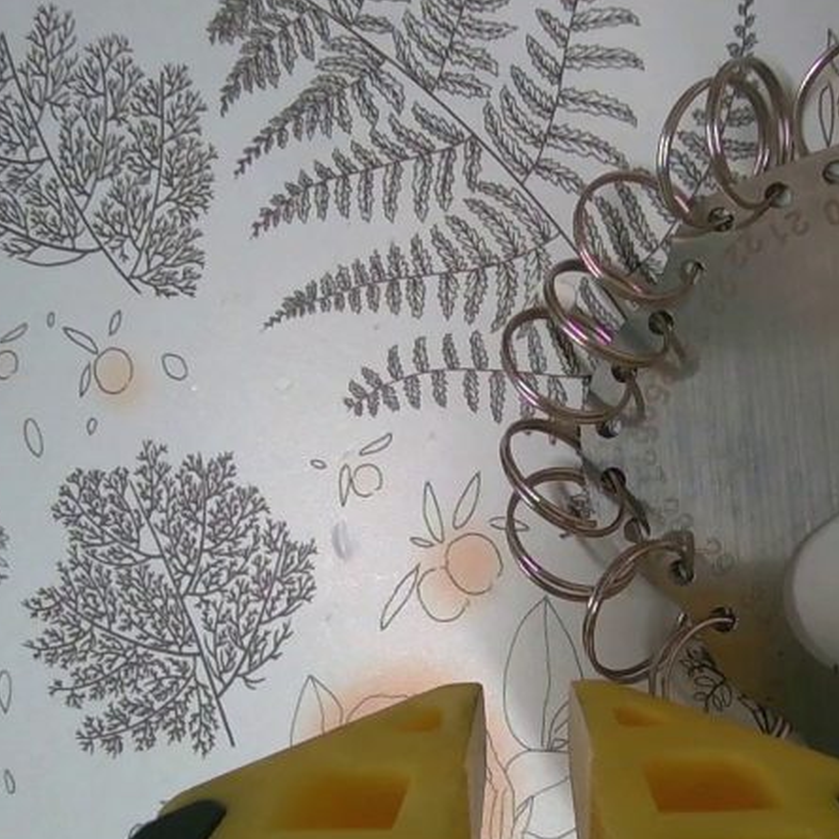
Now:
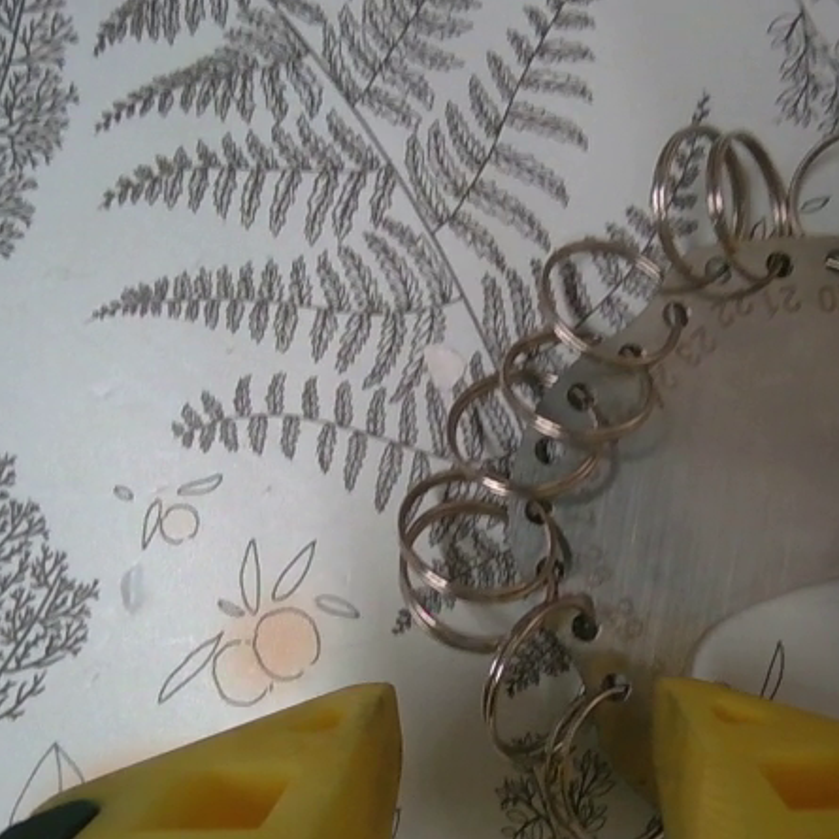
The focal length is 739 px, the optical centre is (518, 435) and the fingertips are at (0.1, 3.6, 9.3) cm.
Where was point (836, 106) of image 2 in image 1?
out of view
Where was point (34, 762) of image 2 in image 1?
[298, 692]
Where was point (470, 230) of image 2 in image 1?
[554, 172]
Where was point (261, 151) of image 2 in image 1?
[365, 155]
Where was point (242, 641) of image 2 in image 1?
[436, 568]
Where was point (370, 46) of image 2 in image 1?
[434, 37]
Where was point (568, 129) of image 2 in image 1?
[622, 56]
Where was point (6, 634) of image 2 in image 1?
[256, 594]
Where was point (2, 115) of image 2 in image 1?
[166, 185]
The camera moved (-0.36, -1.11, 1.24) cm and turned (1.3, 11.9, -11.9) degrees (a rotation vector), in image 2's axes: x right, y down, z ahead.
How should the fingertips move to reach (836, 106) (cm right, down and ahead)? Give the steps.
Match in image 1: out of view, so can't triangulate
Estimated depth ≈ 12.0 cm
Right of the camera = (x - centre x) × depth / focal length = (836 - 518) × 12.0 / 739 = 5.2 cm
Down from the camera = (y - centre y) × depth / focal length = (106 - 435) × 12.0 / 739 = -5.3 cm
From the fingertips = (right, down, depth) - fingertips = (5.2, -5.3, 12.0) - (0.1, 3.6, 9.3) = (5.1, -8.9, 2.7) cm
Between the fingers? no
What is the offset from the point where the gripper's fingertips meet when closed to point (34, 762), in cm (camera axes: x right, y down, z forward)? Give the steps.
Match in image 1: (298, 692)
Lens distortion: small
With the camera's turn undone = (298, 692) rotated by (-1.3, -11.9, 11.9) degrees = (58, 664)
Shift in y = 664 - 762 = -98 px
Pixels from centre = 664 - 435 = 229 px
Depth = (focal length × move down - pixels from centre × move ahead) / shift = (739 × (-1.11) - 229 × 1.24) / (-98) = (-820.29 - 283.96) / (-98) = -1104.25 / (-98) = 11.3 cm
Right of the camera = (x - centre x) × depth / focal length = (34 - 518) × 11.3 / 739 = -7.4 cm
Down from the camera = (y - centre y) × depth / focal length = (762 - 435) × 11.3 / 739 = 5.0 cm
From the fingertips = (right, down, depth) - fingertips = (-7.4, 5.0, 11.3) - (0.1, 3.6, 9.3) = (-7.5, 1.4, 2.0) cm
Between the fingers? no
